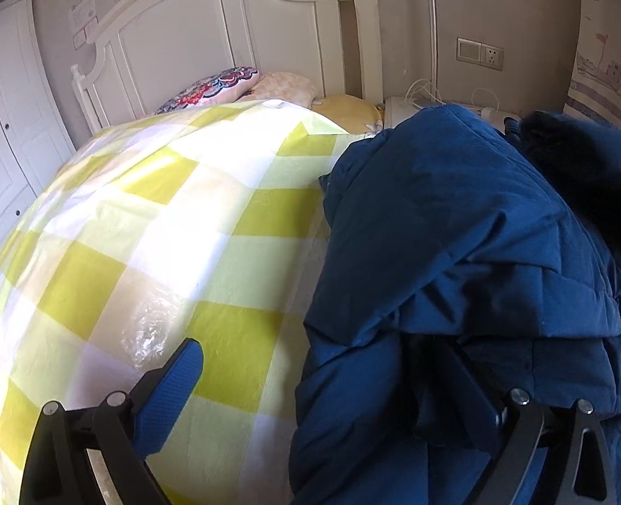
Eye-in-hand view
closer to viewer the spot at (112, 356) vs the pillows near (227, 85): The spot at (112, 356).
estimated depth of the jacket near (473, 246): 7.5 cm.
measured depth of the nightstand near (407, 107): 72.7 cm.
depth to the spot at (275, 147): 26.2 cm.
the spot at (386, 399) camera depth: 9.0 cm.
